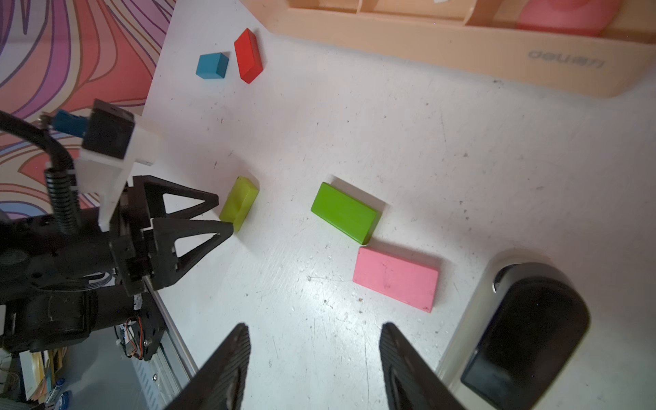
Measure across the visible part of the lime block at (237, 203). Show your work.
True size ≈ 3.3 cm
Opposite edges: (227, 199), (250, 210)
Apparent size = sqrt((250 - 227)^2 + (210 - 199)^2) = 25 px
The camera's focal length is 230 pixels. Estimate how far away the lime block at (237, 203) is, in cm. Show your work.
Depth = focal length * true size / apparent size = 230 * 3.3 / 25 = 30.4 cm
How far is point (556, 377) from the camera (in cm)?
9.7
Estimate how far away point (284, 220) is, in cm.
25.6
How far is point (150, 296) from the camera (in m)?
0.377
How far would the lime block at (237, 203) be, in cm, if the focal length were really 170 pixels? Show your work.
Depth = focal length * true size / apparent size = 170 * 3.3 / 25 = 22.4 cm
